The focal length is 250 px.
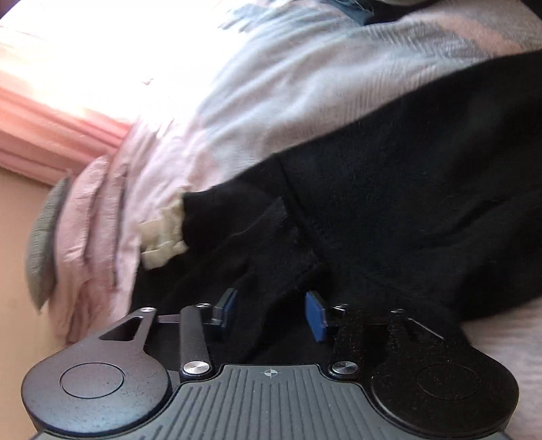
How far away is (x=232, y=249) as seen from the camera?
224 mm

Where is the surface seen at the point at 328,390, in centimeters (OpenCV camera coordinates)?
(1.4, 3.6, 5.0)

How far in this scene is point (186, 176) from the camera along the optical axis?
35.4 centimetres

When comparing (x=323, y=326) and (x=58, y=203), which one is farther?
(x=58, y=203)

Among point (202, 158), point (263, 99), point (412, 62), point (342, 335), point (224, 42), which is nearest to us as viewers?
point (342, 335)

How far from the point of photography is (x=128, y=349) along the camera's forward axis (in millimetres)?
60

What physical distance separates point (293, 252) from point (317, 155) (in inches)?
2.98

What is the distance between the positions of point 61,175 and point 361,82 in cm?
200.9

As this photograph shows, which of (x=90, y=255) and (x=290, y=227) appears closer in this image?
(x=290, y=227)

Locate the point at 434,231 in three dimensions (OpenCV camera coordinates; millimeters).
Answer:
(83, -1, 109)

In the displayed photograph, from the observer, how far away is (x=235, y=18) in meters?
0.473

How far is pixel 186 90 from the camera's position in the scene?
504 mm

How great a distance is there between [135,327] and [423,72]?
222 millimetres

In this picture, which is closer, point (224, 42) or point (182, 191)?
point (182, 191)

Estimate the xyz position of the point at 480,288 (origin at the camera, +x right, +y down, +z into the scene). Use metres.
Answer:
(0.094, 0.024, 0.083)

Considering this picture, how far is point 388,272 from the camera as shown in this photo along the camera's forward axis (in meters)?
0.125

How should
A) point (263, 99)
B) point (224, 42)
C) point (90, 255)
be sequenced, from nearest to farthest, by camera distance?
point (263, 99) < point (224, 42) < point (90, 255)

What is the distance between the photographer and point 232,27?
46.0 cm

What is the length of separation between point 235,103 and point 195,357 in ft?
1.045

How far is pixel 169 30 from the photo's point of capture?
4.753 feet

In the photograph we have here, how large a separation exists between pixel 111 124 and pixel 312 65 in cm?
151.8

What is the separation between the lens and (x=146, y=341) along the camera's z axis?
0.067m

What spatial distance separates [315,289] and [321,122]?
129mm
